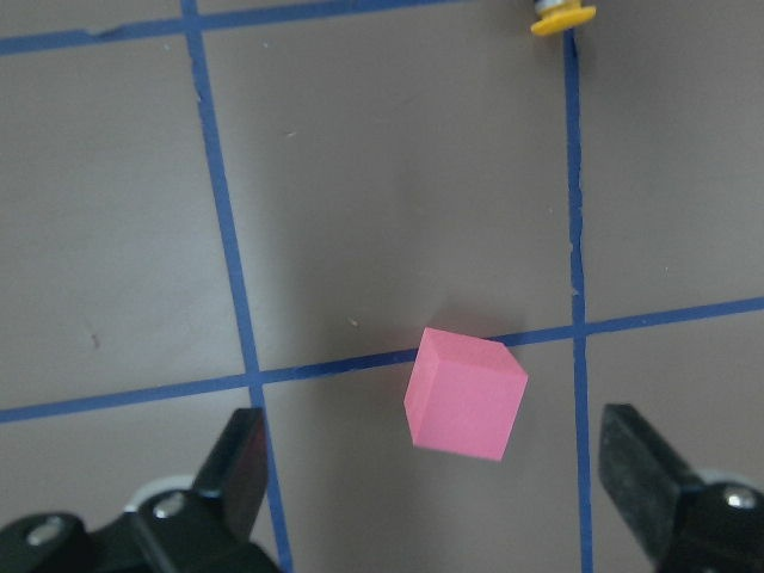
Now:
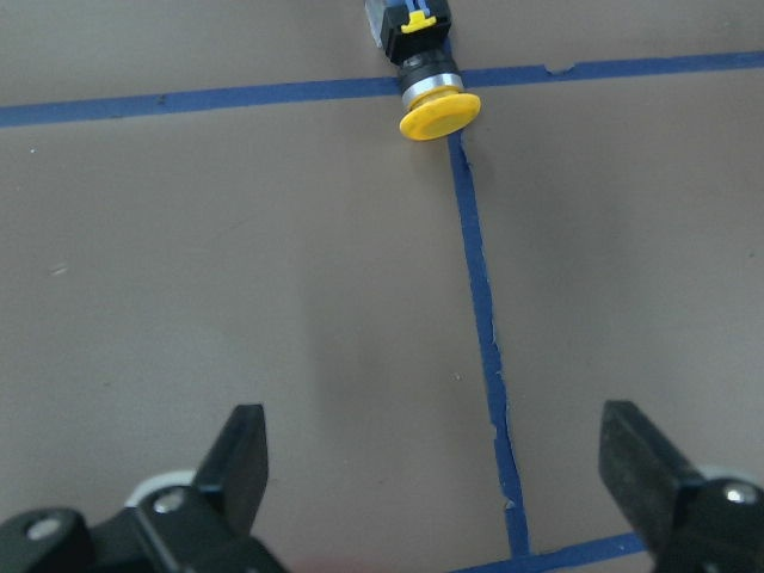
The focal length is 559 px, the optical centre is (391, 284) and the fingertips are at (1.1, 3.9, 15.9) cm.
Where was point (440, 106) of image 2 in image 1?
[565, 18]
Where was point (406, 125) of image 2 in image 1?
[536, 29]
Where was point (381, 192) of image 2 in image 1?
[510, 77]
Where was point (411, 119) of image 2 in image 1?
[541, 26]
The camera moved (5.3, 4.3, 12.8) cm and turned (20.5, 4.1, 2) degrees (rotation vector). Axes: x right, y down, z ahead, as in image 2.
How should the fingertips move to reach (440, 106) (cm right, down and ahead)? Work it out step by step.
In image 1: (565, 18)
Lens distortion: small
With the camera's turn undone = (565, 18) rotated by (-20.5, -4.1, -2) degrees = (503, 234)
Disparity in y = 234 - 106 = 128 px
Pixels from centre = 234 - 284 = -50 px
Depth = (focal length * move down - pixels from centre * move ahead) / disparity = (559 * 4.3 - (-50) * 12.8) / 128 = (2403.7 - (-640)) / 128 = 3043.7 / 128 = 23.8 cm
Right of the camera = (x - centre x) * depth / focal length = (440 - 391) * 23.8 / 559 = 2.1 cm
Down from the camera = (y - centre y) * depth / focal length = (106 - 284) * 23.8 / 559 = -7.6 cm
From the fingertips = (right, down, depth) - fingertips = (2.1, -7.6, 23.8) - (1.1, 3.9, 15.9) = (1.0, -11.5, 7.9) cm
Between the fingers? no
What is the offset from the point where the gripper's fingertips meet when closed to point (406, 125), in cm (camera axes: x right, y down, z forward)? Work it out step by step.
In image 1: (536, 29)
Lens distortion: small
With the camera's turn undone = (536, 29) rotated by (-20.5, -4.1, -2) degrees = (478, 243)
Disparity in y = 243 - 125 = 118 px
Pixels from centre = 243 - 284 = -41 px
Depth = (focal length * move down - pixels from centre * move ahead) / disparity = (559 * 4.3 - (-41) * 12.8) / 118 = (2403.7 - (-524.8)) / 118 = 2928.5 / 118 = 24.8 cm
Right of the camera = (x - centre x) * depth / focal length = (406 - 391) * 24.8 / 559 = 0.7 cm
Down from the camera = (y - centre y) * depth / focal length = (125 - 284) * 24.8 / 559 = -7.1 cm
From the fingertips = (right, down, depth) - fingertips = (0.7, -7.1, 24.8) - (1.1, 3.9, 15.9) = (-0.4, -11.0, 8.9) cm
Between the fingers? no
